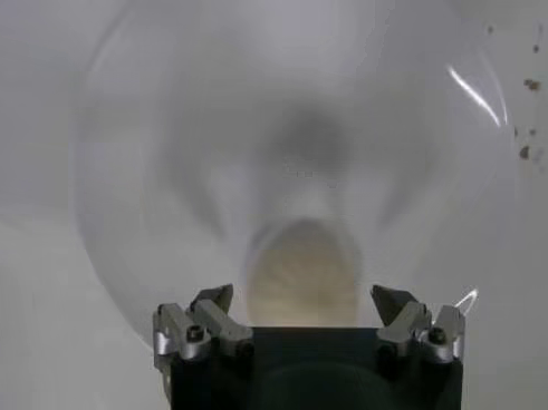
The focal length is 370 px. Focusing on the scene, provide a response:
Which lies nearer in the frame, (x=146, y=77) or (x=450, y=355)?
(x=450, y=355)

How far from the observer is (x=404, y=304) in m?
0.182

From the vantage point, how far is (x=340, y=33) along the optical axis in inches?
10.50

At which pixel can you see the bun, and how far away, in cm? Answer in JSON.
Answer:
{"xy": [303, 273], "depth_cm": 27.6}

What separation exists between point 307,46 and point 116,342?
0.844ft

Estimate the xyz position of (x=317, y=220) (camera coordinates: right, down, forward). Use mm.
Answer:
(33, 11, 277)

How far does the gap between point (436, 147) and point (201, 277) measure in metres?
0.206

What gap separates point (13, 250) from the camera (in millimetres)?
258

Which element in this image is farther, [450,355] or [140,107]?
[140,107]

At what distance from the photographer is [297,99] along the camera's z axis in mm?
270

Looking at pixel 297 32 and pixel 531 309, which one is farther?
pixel 531 309

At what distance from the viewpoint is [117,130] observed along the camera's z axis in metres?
0.251

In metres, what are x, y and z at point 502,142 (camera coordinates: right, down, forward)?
(0.183, -0.050, 0.284)

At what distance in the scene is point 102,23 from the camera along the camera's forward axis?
25.7cm

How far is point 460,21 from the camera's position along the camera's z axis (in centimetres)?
28.1

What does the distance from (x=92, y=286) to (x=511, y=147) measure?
34.0cm

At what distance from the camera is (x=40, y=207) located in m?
0.259

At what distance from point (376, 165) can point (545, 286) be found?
184mm
